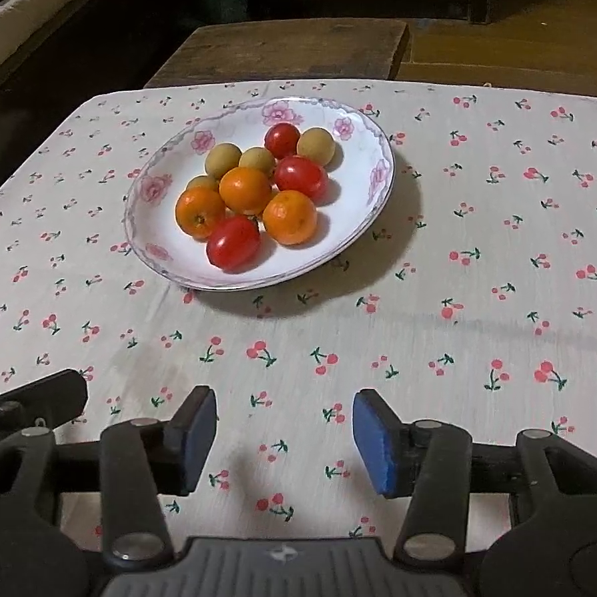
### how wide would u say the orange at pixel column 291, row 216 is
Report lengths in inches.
1.3 inches

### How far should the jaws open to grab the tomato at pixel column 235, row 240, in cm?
3.0 centimeters

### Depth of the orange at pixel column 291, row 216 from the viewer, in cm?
30.1 centimeters

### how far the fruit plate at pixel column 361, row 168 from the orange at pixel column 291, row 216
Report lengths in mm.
70 millimeters

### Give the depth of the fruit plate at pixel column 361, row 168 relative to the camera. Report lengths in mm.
332 millimeters

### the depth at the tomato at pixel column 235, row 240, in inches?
12.0 inches

